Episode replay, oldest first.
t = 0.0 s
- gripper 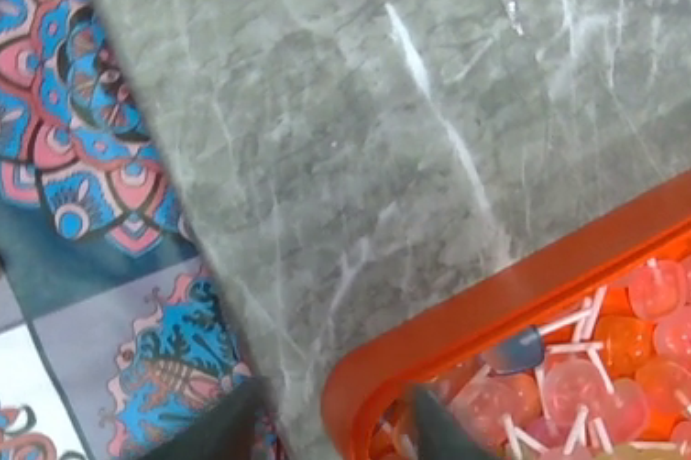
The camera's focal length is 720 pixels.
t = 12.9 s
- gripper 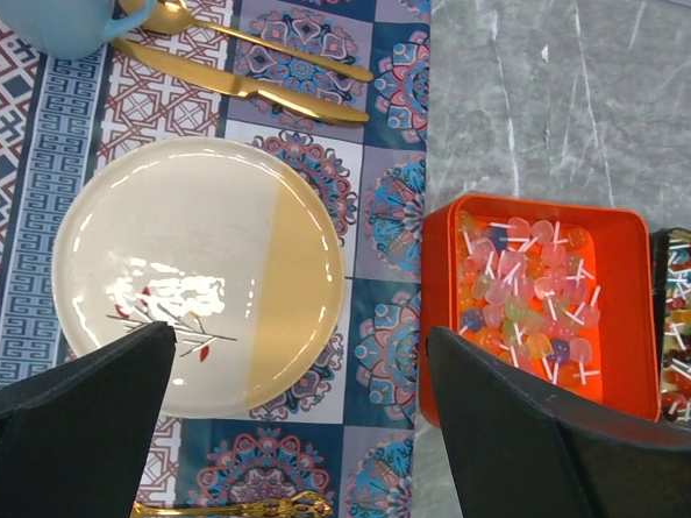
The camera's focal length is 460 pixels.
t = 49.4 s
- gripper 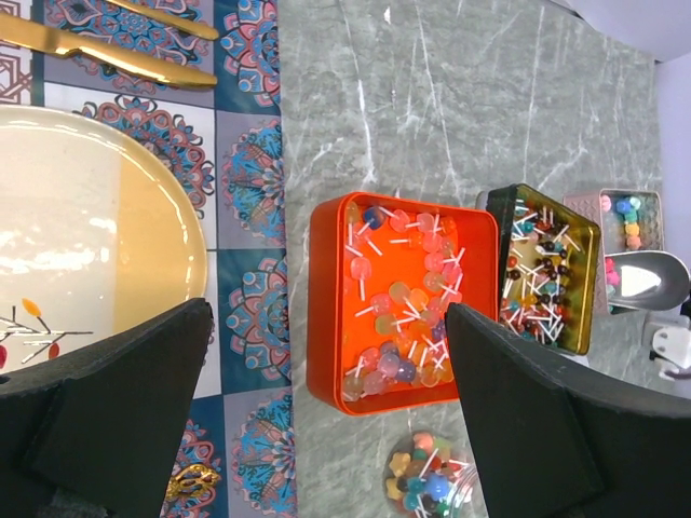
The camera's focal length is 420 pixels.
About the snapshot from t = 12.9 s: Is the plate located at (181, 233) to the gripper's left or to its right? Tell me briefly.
The answer is left.
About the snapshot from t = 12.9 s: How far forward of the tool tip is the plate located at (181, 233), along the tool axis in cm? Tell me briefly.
About 16.1cm along the axis.
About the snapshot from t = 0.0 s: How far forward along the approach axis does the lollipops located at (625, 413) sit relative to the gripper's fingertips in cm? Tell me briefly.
5.6cm or so.
